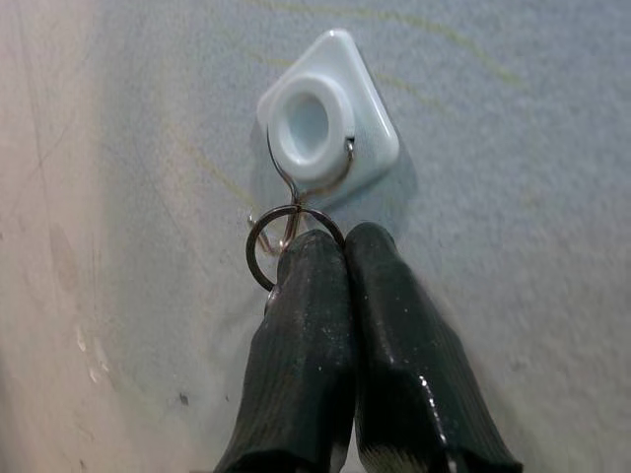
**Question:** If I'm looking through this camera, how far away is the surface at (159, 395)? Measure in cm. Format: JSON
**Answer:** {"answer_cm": 20.0}

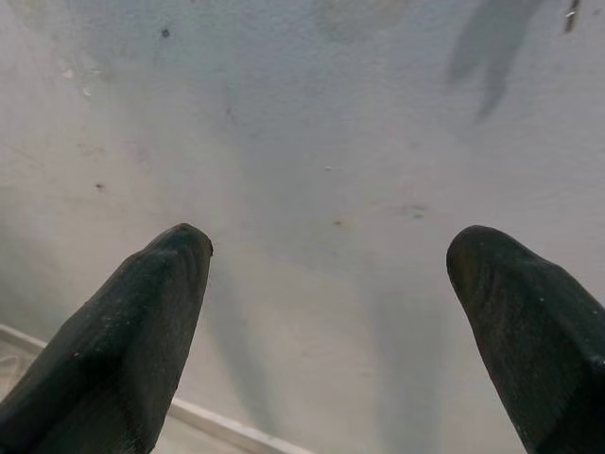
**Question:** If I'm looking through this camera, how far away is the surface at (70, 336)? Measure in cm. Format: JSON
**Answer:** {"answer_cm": 6.0}

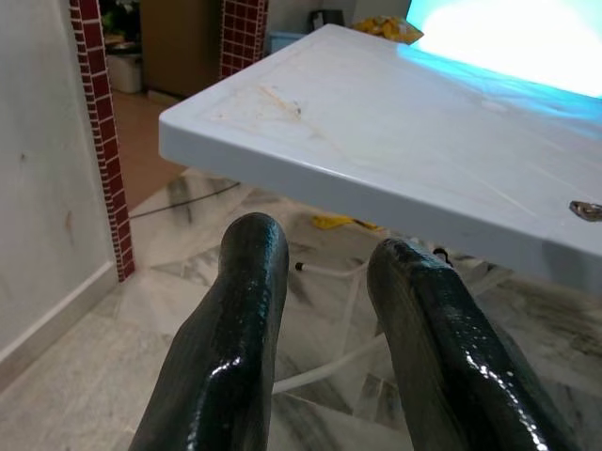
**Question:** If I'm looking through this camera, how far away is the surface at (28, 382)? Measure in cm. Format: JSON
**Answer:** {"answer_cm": 84.4}

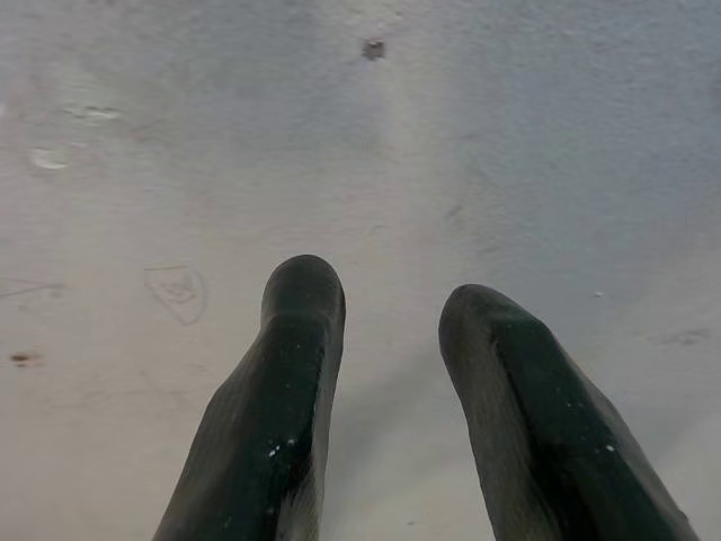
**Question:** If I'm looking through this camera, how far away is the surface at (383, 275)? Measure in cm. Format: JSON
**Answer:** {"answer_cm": 23.6}

